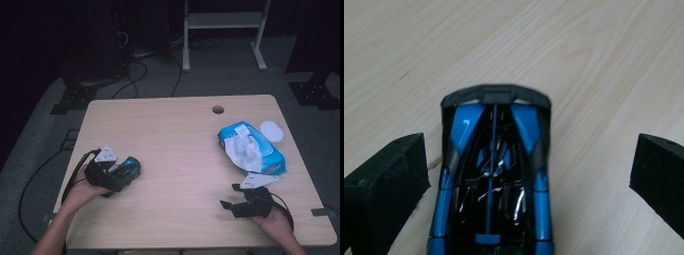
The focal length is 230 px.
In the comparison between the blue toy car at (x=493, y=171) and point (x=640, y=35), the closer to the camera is the blue toy car at (x=493, y=171).
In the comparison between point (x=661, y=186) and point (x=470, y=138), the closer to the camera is point (x=661, y=186).
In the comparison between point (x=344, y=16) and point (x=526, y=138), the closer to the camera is point (x=526, y=138).
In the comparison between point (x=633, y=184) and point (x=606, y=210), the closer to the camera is point (x=633, y=184).
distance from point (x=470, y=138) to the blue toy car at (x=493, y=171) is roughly 2.2 cm
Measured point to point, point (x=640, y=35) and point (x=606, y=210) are 15.7 cm apart.
